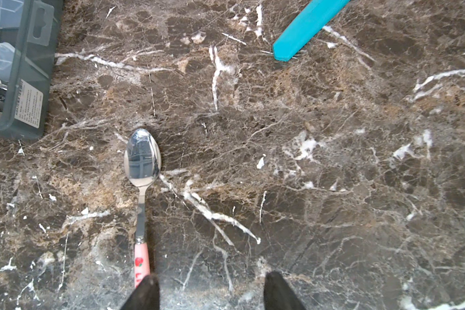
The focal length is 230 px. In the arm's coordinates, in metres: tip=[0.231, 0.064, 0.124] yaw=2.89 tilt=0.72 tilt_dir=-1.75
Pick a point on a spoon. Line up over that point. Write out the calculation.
Spoon: pixel (142, 158)
Spot straight below the gripper: (218, 248)
Error right in the picture ~ -0.068 m
Error up in the picture ~ 0.074 m
Picture right, in the arm's axes = (cos(yaw), sin(yaw)) = (cos(2.89), sin(2.89)) = (-0.969, 0.249)
Picture up, in the arm's axes = (-sin(yaw), cos(yaw)) = (-0.249, -0.969)
Move = error right * picture right + error up * picture up = -0.068 * (-0.969, 0.249) + 0.074 * (-0.249, -0.969) = (0.047, -0.089) m
Goal = tip + move = (0.231, 0.064) + (0.047, -0.089) = (0.278, -0.025) m
Length of the move = sqrt(0.047**2 + (-0.089)**2) = 0.101 m
Already lined up (within 0.02 m)? 0.101 >= 0.02, so no
